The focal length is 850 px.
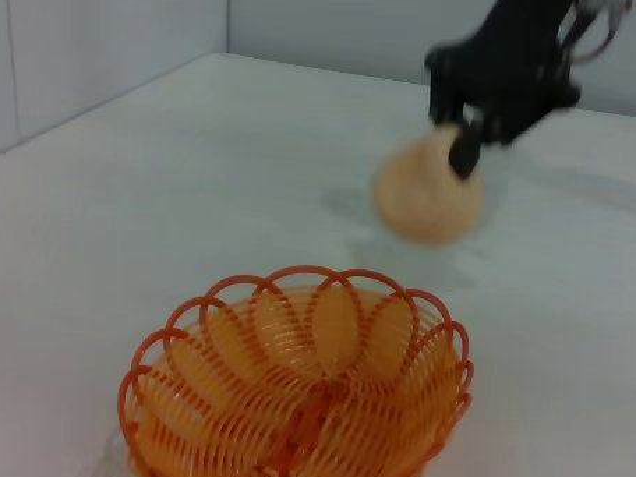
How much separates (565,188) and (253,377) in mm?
376

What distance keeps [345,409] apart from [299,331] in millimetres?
47

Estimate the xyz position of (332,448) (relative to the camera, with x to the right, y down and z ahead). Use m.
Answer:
(0.006, 0.085, 0.345)

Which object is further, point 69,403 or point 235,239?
point 235,239

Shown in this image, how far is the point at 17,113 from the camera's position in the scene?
2.083ft

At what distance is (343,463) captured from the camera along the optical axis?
1.110ft

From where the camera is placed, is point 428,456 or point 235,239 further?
point 235,239

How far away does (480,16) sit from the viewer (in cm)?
86.3

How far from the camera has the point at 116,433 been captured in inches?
14.15

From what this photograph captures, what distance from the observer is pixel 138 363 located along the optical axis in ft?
1.059

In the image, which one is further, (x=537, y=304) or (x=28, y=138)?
(x=28, y=138)

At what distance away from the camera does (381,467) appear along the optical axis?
1.107 feet

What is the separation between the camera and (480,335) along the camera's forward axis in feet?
1.488

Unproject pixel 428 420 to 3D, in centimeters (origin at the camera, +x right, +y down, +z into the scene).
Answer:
(4.5, 7.4, 34.5)

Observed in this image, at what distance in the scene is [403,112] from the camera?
2.649ft

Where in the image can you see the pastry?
(427, 198)

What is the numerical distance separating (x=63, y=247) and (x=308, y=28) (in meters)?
0.500

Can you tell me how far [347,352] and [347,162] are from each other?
0.971 feet
